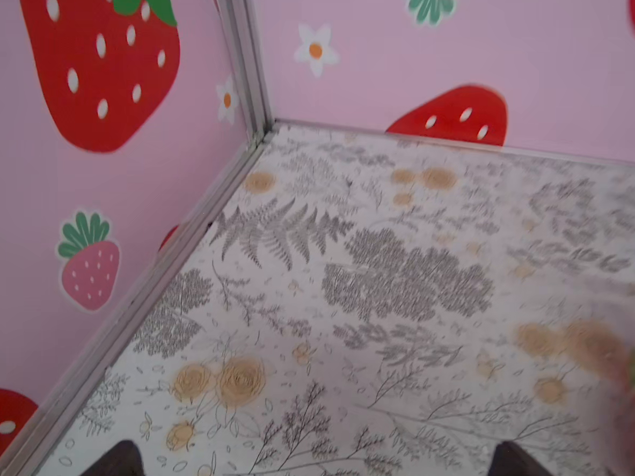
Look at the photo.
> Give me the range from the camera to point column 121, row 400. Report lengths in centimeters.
28.5 cm
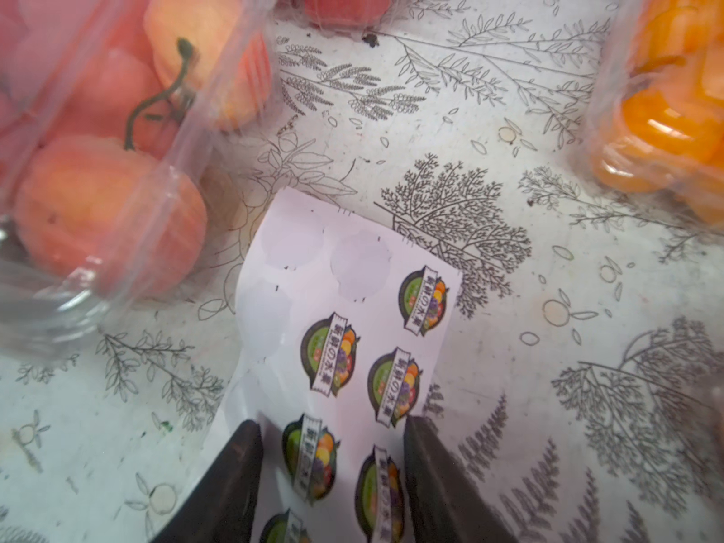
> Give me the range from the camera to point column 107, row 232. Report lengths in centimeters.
6.6 cm
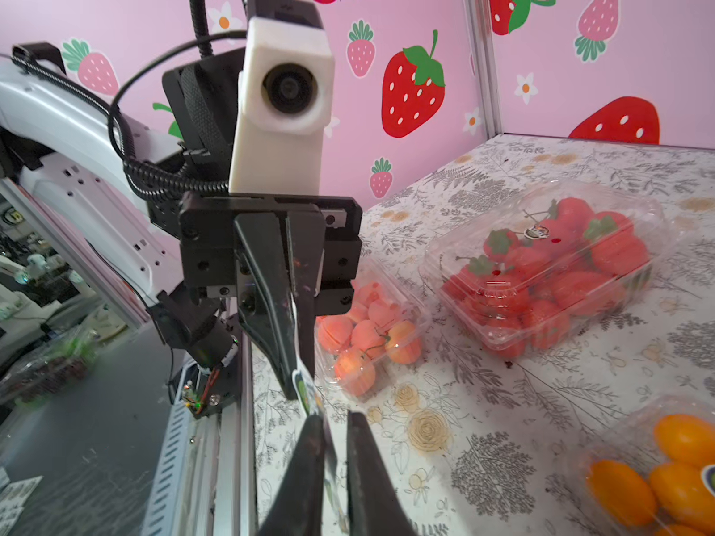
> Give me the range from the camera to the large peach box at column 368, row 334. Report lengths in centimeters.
34.6 cm
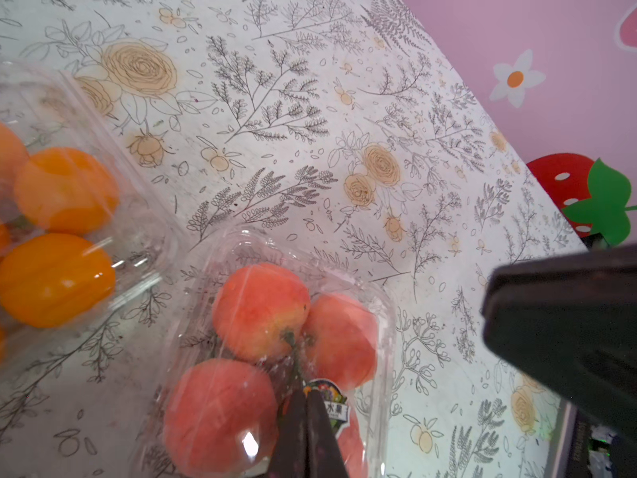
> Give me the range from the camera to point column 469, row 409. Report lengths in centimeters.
18.4 cm
